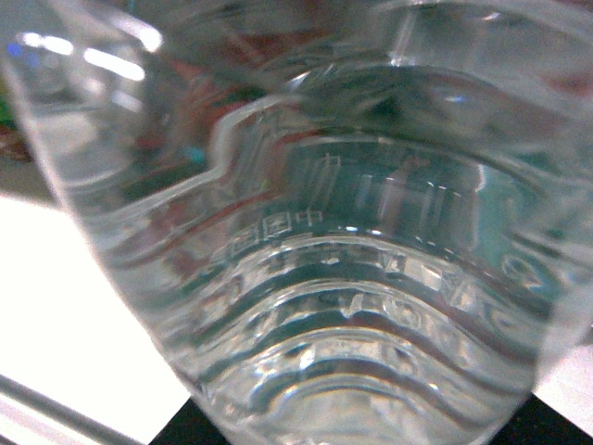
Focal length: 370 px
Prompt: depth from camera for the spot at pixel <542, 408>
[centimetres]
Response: around 6.5 centimetres

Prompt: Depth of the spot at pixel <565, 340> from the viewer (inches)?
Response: around 6.5 inches

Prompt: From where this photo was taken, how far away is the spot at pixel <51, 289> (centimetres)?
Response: around 23.6 centimetres

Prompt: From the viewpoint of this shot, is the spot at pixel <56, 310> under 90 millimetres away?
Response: no

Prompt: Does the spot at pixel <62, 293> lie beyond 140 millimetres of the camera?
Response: yes

